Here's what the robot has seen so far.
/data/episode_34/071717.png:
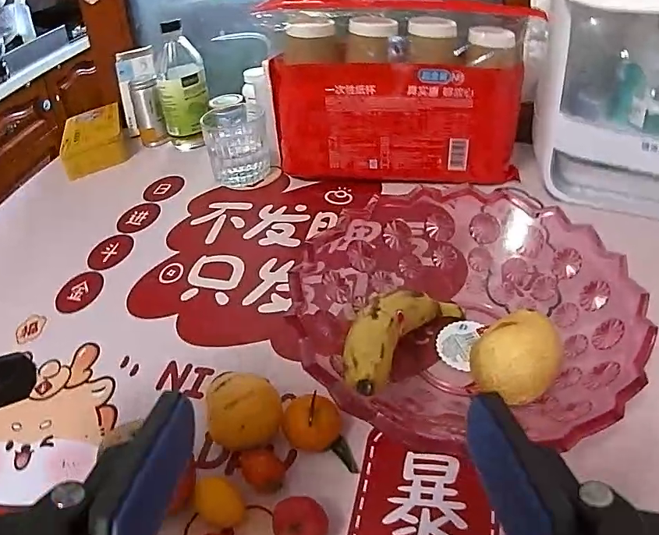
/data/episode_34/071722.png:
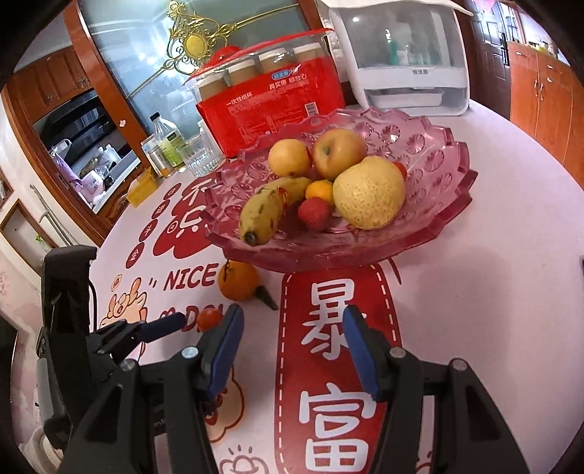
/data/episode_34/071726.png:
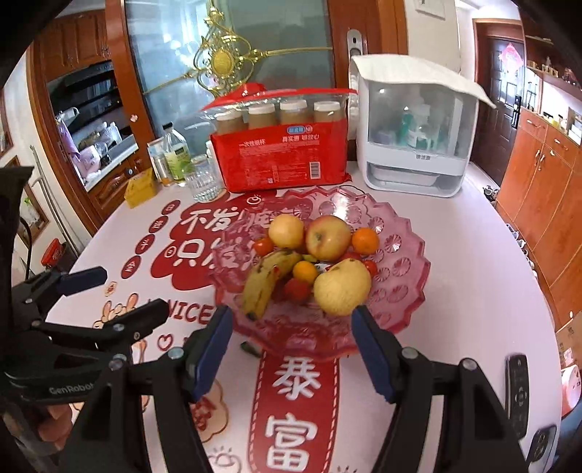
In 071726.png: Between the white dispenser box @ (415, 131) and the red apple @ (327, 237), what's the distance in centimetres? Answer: 30.1 centimetres
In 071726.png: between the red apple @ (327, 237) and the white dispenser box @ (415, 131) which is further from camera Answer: the white dispenser box
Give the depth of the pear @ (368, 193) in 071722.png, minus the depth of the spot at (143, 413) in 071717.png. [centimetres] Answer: -18.2 centimetres
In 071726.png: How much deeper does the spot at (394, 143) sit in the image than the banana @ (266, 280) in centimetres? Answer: 11.7 centimetres
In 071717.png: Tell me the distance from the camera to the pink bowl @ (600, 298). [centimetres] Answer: 34.5 centimetres
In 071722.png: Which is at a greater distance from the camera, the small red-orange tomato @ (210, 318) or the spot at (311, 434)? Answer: the small red-orange tomato @ (210, 318)
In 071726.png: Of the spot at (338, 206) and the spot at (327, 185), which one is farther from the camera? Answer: the spot at (327, 185)
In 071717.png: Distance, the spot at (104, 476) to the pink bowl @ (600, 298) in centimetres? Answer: 37.7 centimetres
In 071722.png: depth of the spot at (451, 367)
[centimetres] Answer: 6.1 centimetres
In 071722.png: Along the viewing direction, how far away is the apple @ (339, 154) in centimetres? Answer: 22.0 centimetres
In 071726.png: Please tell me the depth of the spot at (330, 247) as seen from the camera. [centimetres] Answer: 29.2 centimetres
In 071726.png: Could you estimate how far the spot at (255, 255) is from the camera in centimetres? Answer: 32.7 centimetres
